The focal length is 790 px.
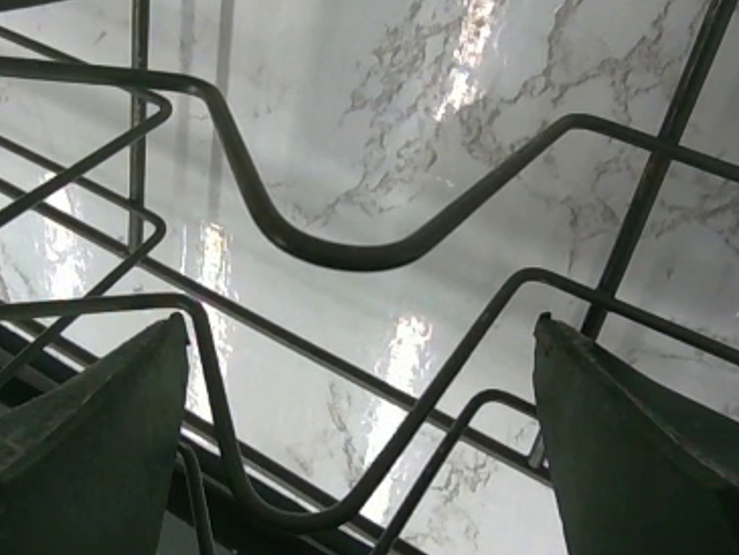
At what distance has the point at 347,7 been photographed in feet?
0.539

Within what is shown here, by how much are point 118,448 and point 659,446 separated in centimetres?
7.0

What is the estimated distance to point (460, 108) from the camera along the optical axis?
0.162 meters

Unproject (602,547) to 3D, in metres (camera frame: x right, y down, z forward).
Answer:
(0.032, 0.037, 0.110)

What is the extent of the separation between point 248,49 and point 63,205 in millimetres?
94

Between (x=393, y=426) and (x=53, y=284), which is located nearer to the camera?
(x=393, y=426)

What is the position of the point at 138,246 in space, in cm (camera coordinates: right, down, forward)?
(-6.7, -0.9, 22.9)

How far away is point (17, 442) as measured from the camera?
0.297ft

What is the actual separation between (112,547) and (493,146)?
0.103 metres

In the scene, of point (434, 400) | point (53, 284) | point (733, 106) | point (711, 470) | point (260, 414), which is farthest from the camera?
point (53, 284)

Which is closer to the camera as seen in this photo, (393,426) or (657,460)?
(657,460)

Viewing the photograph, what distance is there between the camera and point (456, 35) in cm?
15.5

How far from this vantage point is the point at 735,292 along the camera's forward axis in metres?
0.151

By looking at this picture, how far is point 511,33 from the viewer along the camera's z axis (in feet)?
0.491

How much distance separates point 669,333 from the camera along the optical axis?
6.26 inches

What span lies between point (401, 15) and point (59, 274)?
0.513 feet

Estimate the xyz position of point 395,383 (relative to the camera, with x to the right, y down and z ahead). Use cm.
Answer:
(0.7, 2.7, 20.6)

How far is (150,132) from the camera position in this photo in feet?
0.688

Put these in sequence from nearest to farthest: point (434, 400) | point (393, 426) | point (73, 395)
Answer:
point (73, 395), point (434, 400), point (393, 426)

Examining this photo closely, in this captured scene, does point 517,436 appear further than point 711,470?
Yes

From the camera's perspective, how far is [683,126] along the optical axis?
0.142m

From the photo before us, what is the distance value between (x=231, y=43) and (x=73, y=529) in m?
0.123

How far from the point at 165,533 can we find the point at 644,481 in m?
0.238
